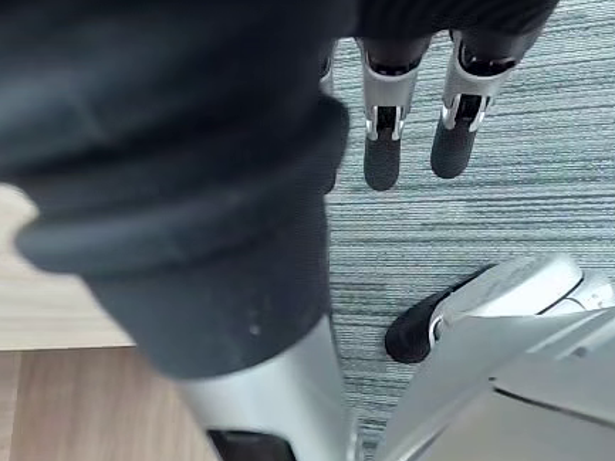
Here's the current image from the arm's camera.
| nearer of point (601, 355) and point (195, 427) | Point (601, 355) |
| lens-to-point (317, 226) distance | 0.061 meters |
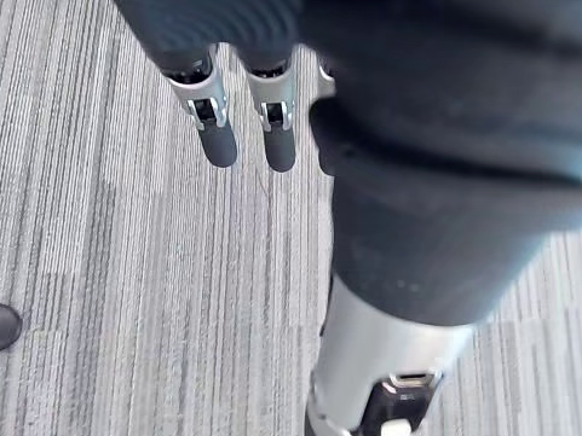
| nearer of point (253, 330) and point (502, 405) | Point (253, 330) |
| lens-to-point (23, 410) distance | 0.480 meters |
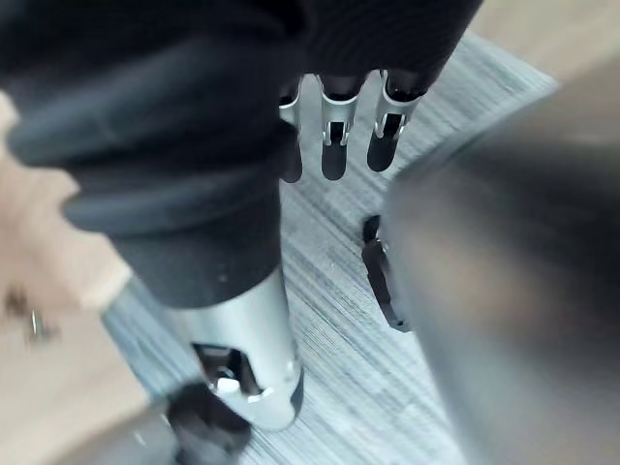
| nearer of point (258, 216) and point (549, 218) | Point (258, 216) |
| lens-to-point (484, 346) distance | 0.104 meters |
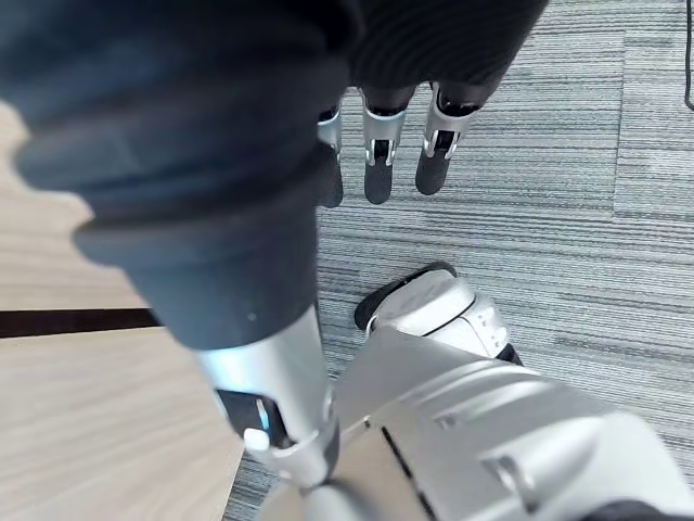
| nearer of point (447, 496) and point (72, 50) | Point (72, 50) |
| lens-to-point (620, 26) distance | 0.516 meters |
